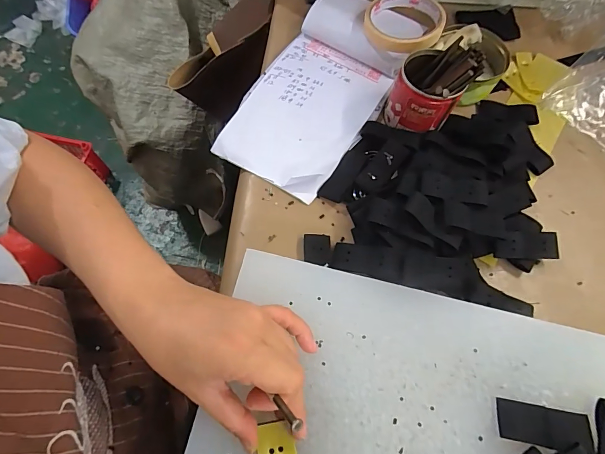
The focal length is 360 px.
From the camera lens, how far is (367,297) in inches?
11.67

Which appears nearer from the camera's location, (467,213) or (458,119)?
(467,213)

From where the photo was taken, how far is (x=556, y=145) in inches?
16.19

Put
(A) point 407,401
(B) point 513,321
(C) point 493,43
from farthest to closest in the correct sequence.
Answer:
(C) point 493,43 → (B) point 513,321 → (A) point 407,401

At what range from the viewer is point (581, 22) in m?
0.465

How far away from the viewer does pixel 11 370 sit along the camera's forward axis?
0.200 meters

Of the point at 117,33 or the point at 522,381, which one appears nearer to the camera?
the point at 522,381

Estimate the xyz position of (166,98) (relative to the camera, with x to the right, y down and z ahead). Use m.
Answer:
(-0.311, -0.294, 0.788)

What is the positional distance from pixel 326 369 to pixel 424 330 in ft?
0.273

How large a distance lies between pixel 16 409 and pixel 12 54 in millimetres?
1816

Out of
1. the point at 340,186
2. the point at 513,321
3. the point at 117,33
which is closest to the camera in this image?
the point at 513,321

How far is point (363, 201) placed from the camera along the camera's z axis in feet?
1.128

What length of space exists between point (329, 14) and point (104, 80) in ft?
2.025

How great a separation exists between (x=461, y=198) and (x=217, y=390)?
0.846 feet

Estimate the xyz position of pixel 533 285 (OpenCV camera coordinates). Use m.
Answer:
(0.214, 0.053, 0.349)

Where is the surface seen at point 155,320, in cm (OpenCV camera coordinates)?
(-9.5, 5.9, 23.1)

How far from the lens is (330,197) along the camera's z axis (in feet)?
1.194

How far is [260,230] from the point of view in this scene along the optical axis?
0.346 meters

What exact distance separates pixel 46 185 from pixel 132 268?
10.7 cm

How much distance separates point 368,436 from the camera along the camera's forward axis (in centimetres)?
26.2

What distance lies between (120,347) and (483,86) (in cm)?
45.8

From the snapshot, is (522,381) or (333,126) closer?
(522,381)

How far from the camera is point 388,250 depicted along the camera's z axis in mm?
318
